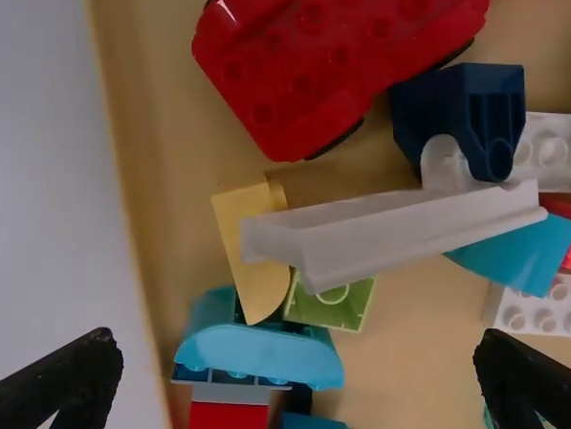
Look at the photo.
Pixel (300,413) and pixel (90,40): which of them is farther from the lens?
=> Pixel (300,413).
Measure pixel (95,338) to pixel (55,128), straight line. (Unit: cm)
=> 9.6 cm.
what is distance of pixel (95,338) to the camera
(Unit: cm)
=> 8.5 cm.
What's the range from the camera to pixel (55,128) in cm?
=> 14.4 cm.
Please determine how far apart pixel (284,380) and pixel (365,141) are. (Unit: cm)
=> 10.0 cm.
Distance from pixel (90,40) to pixel (300,413) in cm?
=> 17.8 cm.
i need the depth for pixel (284,380)
(Unit: cm)
=> 14.2 cm.
please estimate depth for pixel (365,141)
(Unit: cm)
=> 15.4 cm.
